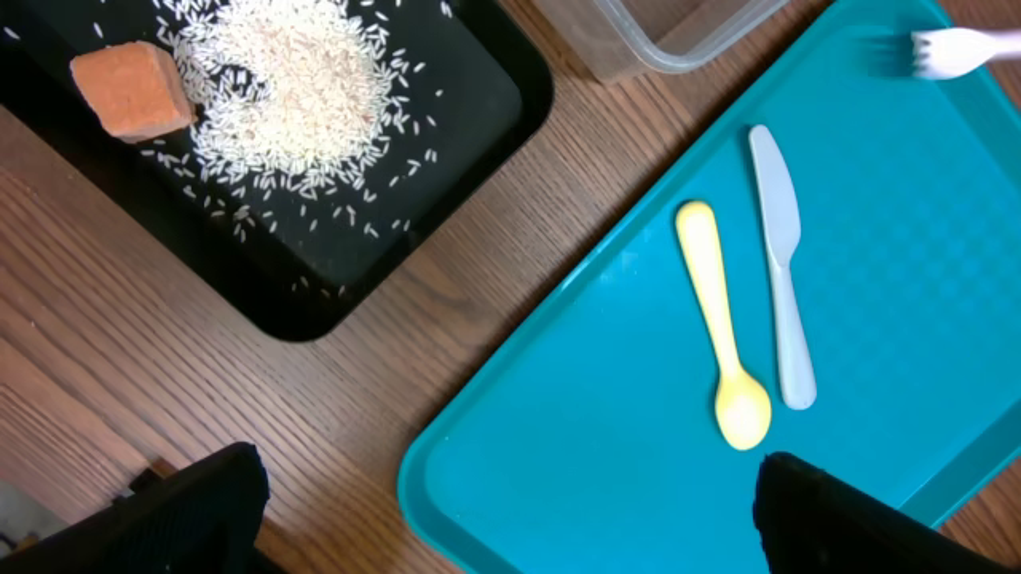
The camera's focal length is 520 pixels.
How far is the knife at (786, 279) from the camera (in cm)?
31.5
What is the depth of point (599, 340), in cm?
30.6
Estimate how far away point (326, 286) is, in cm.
28.5
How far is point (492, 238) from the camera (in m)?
0.291
